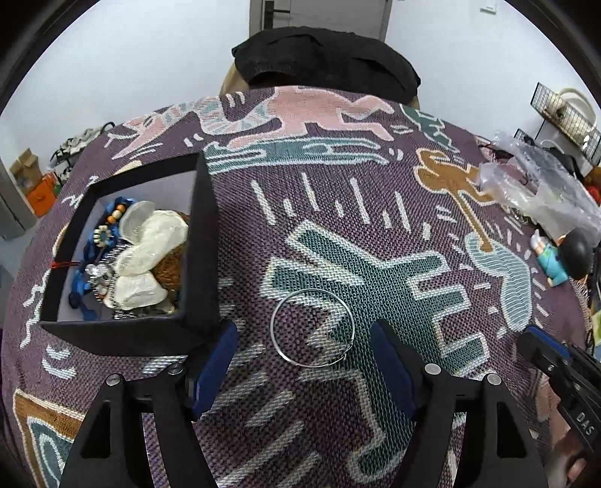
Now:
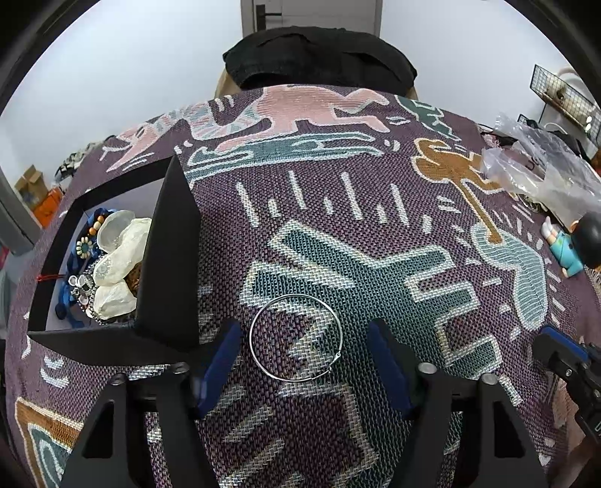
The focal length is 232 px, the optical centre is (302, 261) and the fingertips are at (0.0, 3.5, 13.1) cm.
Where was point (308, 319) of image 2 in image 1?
[324, 312]
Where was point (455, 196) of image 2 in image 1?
[451, 206]
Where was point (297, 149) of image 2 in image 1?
[308, 151]
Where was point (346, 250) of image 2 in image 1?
[356, 251]
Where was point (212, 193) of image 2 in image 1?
[227, 189]
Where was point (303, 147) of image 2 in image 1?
[314, 150]
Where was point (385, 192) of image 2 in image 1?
[390, 199]
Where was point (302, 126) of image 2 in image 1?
[311, 129]
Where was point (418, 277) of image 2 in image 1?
[418, 278]
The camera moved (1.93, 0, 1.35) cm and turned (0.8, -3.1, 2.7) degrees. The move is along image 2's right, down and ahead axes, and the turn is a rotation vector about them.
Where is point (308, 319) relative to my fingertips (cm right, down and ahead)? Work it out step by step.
In image 1: (324, 312)
Lens distortion: small
Without the rotation = (324, 312) rotated by (-0.8, 3.1, -2.7) degrees = (339, 314)
Parallax in x = 339 − 308 = 31 px
Pixels from centre = 339 − 302 = 37 px
Depth = (focal length × move right − pixels from centre × move ahead) ÷ parallax = (232 × 1.93 − 37 × 1.35) ÷ 31 = (447.76 − 49.95) ÷ 31 = 397.81 ÷ 31 = 12.8 cm
Right of the camera = (x − centre x) × depth ÷ focal length = (308 − 302) × 12.8 ÷ 232 = 0.3 cm
Down from the camera = (y − centre y) × depth ÷ focal length = (319 − 261) × 12.8 ÷ 232 = 3.2 cm
Offset = (right, down, depth) − fingertips = (0.3, 3.2, 12.8) − (0.0, 3.5, 13.1) = (0.3, -0.3, -0.3) cm
Between the fingers? yes
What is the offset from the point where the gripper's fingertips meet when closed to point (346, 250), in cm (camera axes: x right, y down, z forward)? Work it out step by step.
In image 1: (356, 251)
Lens distortion: small
Without the rotation = (356, 251) rotated by (-0.8, 3.1, -2.7) degrees = (369, 251)
Parallax in x = 369 − 346 = 23 px
Pixels from centre = 369 − 302 = 67 px
Depth = (focal length × move right − pixels from centre × move ahead) ÷ parallax = (232 × 1.93 − 67 × 1.35) ÷ 23 = (447.76 − 90.45) ÷ 23 = 357.31 ÷ 23 = 15.5 cm
Right of the camera = (x − centre x) × depth ÷ focal length = (346 − 302) × 15.5 ÷ 232 = 2.9 cm
Down from the camera = (y − centre y) × depth ÷ focal length = (250 − 261) × 15.5 ÷ 232 = -0.7 cm
Offset = (right, down, depth) − fingertips = (2.9, -0.7, 15.5) − (0.0, 3.5, 13.1) = (2.9, -4.2, 2.4) cm
Between the fingers? no
